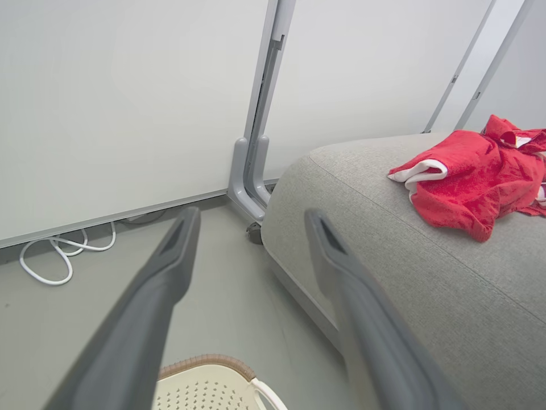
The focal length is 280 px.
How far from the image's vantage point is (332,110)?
916 millimetres

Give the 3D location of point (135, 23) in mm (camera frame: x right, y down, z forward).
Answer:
(-237, -314, 452)

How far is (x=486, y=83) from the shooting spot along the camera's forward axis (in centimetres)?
116.0

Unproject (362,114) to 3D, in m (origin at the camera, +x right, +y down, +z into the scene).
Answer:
(0.330, -0.336, 1.025)

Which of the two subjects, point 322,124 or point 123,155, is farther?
point 322,124

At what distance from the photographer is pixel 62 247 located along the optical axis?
0.62m

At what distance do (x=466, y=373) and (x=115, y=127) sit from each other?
0.67 m

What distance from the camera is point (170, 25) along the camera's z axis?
0.49 metres

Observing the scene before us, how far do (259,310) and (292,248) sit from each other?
186 mm

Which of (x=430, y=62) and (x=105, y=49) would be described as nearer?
(x=105, y=49)

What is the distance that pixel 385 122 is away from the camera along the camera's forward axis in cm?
115.6

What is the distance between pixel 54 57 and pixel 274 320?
629mm

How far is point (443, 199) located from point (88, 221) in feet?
2.24

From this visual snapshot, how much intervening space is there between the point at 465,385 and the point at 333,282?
0.37 meters

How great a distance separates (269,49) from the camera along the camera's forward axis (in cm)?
65.5

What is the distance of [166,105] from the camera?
22.50 inches

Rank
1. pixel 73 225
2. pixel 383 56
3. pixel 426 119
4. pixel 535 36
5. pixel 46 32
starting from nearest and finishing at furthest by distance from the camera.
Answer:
pixel 46 32
pixel 73 225
pixel 383 56
pixel 535 36
pixel 426 119

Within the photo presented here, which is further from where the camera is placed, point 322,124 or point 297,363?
point 322,124

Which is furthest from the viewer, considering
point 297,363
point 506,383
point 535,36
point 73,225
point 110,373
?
point 535,36

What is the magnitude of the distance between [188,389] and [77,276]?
0.38 m

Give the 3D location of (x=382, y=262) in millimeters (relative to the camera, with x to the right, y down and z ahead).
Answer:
(151, 80, 389)

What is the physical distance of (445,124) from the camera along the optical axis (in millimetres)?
1337

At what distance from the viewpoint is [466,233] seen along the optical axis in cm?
35.6
